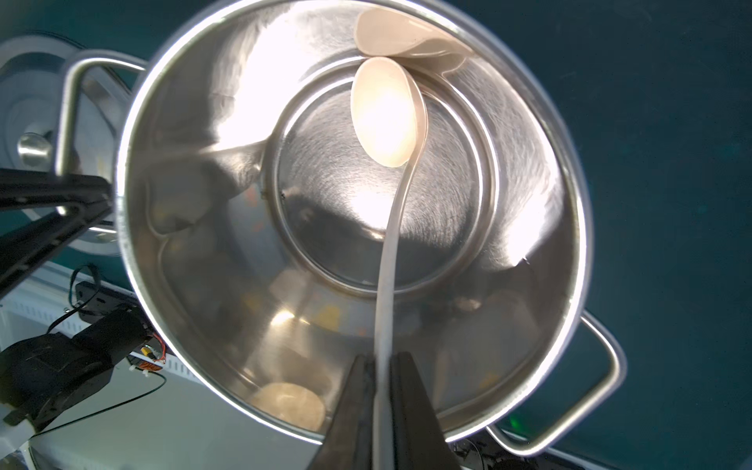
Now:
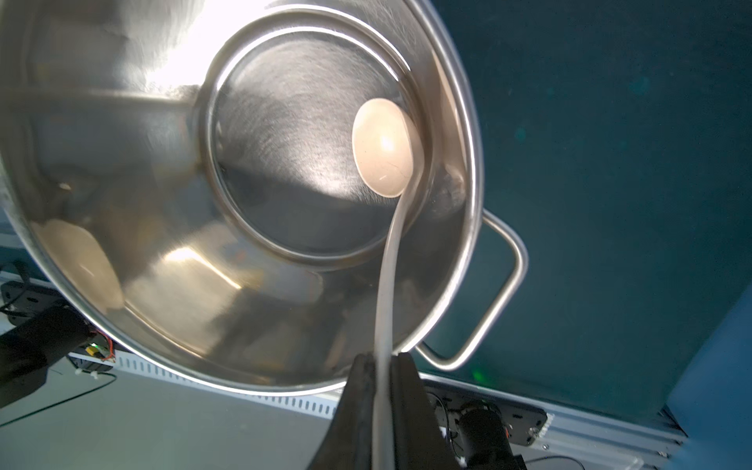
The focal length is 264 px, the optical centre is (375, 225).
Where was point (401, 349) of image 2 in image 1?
[471, 423]
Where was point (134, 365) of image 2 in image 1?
[181, 368]
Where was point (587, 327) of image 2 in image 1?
[642, 391]
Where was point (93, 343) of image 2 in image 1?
[147, 345]
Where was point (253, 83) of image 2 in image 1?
[322, 122]
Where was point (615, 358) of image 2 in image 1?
[672, 428]
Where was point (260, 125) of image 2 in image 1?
[324, 161]
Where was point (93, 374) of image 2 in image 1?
[144, 372]
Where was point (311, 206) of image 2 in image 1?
[365, 240]
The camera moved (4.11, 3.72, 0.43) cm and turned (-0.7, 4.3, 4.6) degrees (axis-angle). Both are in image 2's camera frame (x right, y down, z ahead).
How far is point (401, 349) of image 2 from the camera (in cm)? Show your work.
Same point in image 1: (471, 423)
Lens distortion: small, but non-square pixels can throw off triangulation
Depth ≈ 17.0 cm
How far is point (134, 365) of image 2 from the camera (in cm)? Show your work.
Same point in image 1: (181, 368)
Lens distortion: small, but non-square pixels can throw off triangulation
Depth ≈ 40.7 cm
